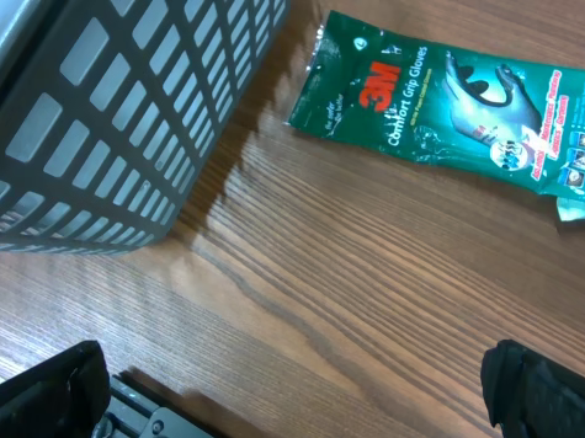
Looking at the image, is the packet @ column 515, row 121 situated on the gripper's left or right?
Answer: Right
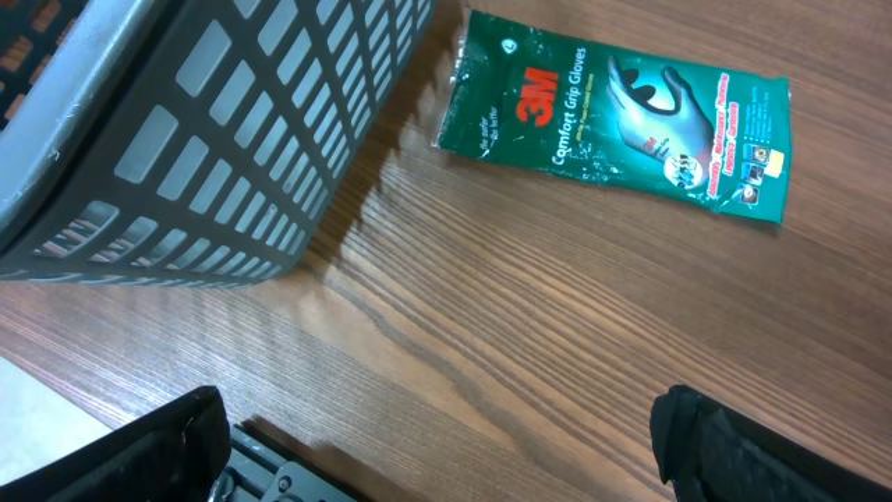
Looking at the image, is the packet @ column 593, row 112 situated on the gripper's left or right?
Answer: Right
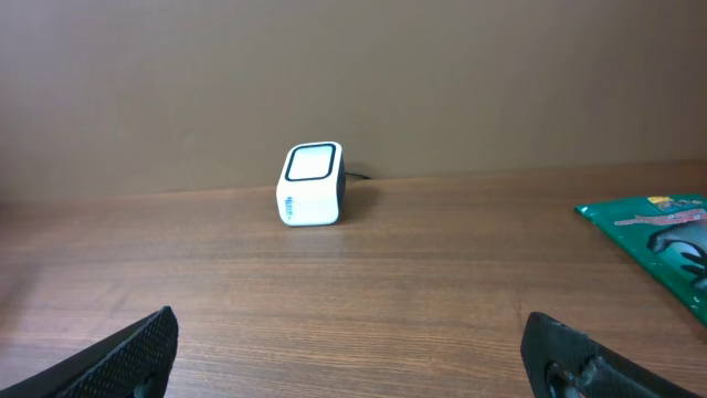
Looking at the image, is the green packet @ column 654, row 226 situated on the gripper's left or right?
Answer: Right
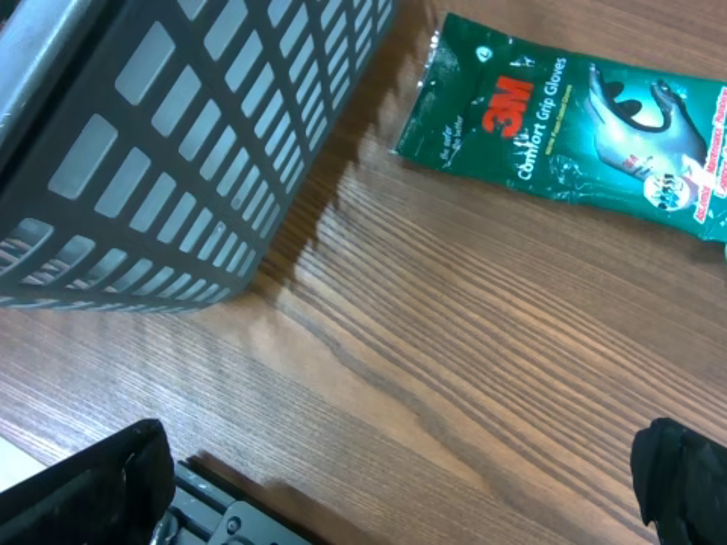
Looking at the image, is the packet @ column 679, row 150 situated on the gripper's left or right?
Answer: Right
